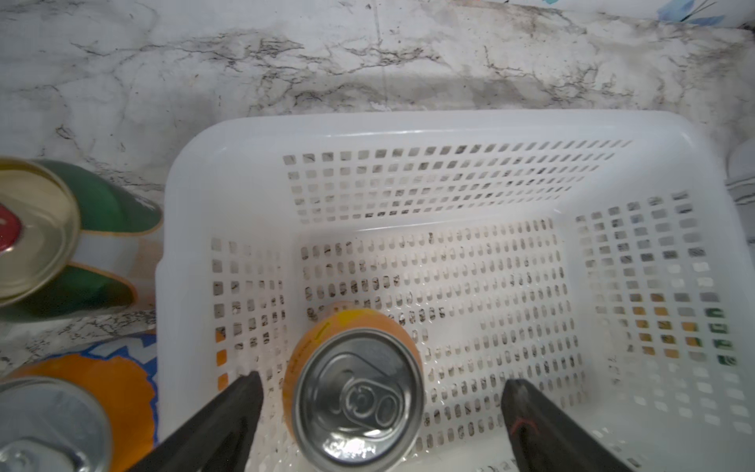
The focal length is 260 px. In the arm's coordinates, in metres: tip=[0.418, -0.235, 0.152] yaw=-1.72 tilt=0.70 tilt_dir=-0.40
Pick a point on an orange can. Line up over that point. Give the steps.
Orange can: pixel (352, 380)
Going straight down, the gripper lands at: (373, 378)
Offset right in the image ≈ -0.009 m
Offset up in the image ≈ 0.000 m
Image right, in the arm's axes = (cos(yaw), sin(yaw)) = (cos(-1.72), sin(-1.72)) = (-0.149, -0.989)
Image up, in the arm's axes = (-sin(yaw), cos(yaw)) = (0.989, -0.149)
Move = offset right × image right + offset up × image up = -0.009 × (-0.149, -0.989) + 0.000 × (0.989, -0.149) = (0.001, 0.009) m
New position = tip + move = (0.418, -0.235) + (0.001, 0.009) = (0.419, -0.226) m
Length of the move = √(0.001² + 0.009²) = 0.009 m
Lined up already (within 0.02 m)? 0.009 < 0.02, so yes
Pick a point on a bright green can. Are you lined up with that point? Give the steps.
Bright green can: pixel (80, 231)
Going straight down, the gripper lands at: (373, 378)
Offset right in the image ≈ -0.115 m
Offset up in the image ≈ 0.054 m
Image right, in the arm's axes = (cos(yaw), sin(yaw)) = (cos(-1.72), sin(-1.72)) = (-0.149, -0.989)
Image up, in the arm's axes = (-sin(yaw), cos(yaw)) = (0.989, -0.149)
Move = offset right × image right + offset up × image up = -0.115 × (-0.149, -0.989) + 0.054 × (0.989, -0.149) = (0.071, 0.106) m
New position = tip + move = (0.418, -0.235) + (0.071, 0.106) = (0.489, -0.129) m
Length of the move = √(0.071² + 0.106²) = 0.128 m
Lined up (within 0.02 m)? 0.128 ≥ 0.02, so no
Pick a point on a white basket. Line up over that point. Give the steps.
White basket: pixel (541, 236)
Going straight down, the gripper lands at: (373, 378)
Offset right in the image ≈ 0.194 m
Offset up in the image ≈ 0.089 m
Image right, in the arm's axes = (cos(yaw), sin(yaw)) = (cos(-1.72), sin(-1.72)) = (-0.149, -0.989)
Image up, in the arm's axes = (-sin(yaw), cos(yaw)) = (0.989, -0.149)
Move = offset right × image right + offset up × image up = 0.194 × (-0.149, -0.989) + 0.089 × (0.989, -0.149) = (0.059, -0.205) m
New position = tip + move = (0.418, -0.235) + (0.059, -0.205) = (0.477, -0.440) m
Length of the move = √(0.059² + (-0.205)²) = 0.213 m
Lined up already (within 0.02 m)? 0.213 ≥ 0.02, so no
